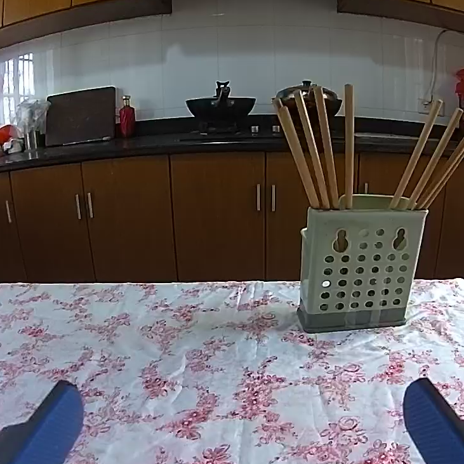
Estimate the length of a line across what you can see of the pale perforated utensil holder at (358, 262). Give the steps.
Physical span: about 15.1 cm
Edges: (359, 328), (365, 195)
Span in the image = sqrt((365 - 359)^2 + (328 - 195)^2) = 133 px
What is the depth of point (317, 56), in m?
1.77
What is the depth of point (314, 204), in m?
0.37
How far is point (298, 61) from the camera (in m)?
1.79
